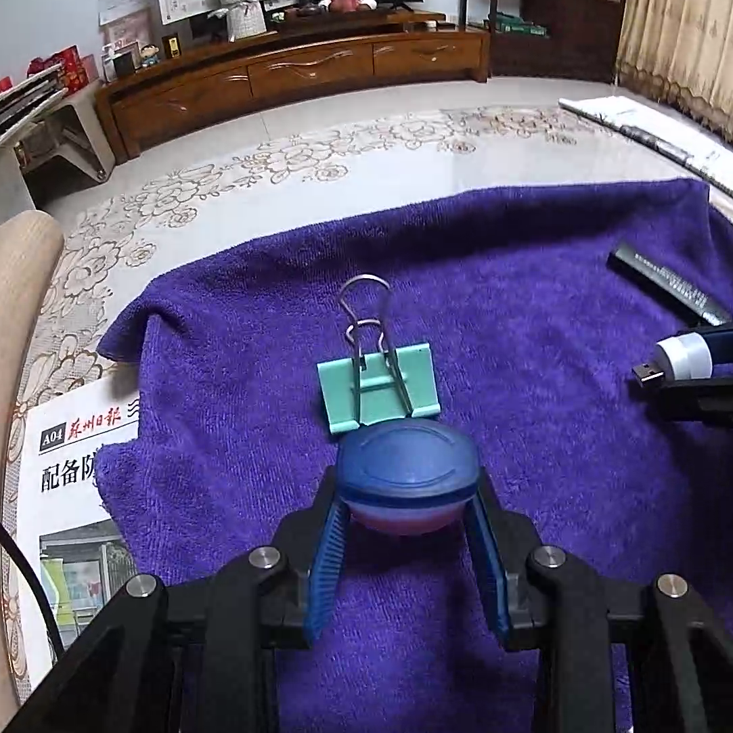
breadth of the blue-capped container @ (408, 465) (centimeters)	3.4
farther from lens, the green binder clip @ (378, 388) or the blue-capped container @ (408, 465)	green binder clip
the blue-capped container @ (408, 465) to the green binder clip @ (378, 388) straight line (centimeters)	5.7
